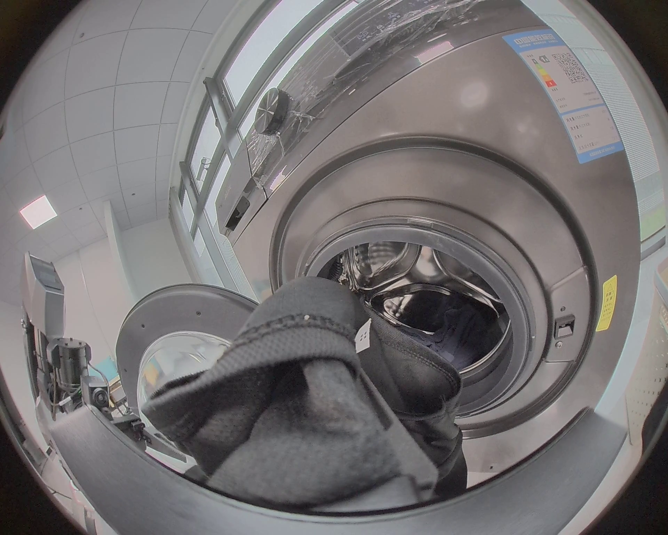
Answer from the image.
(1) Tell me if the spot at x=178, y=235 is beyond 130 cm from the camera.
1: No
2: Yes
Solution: 2
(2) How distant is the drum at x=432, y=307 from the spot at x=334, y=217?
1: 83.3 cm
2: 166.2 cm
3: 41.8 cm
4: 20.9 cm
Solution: 3
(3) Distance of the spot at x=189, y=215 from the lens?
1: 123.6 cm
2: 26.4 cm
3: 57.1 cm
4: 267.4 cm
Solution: 4
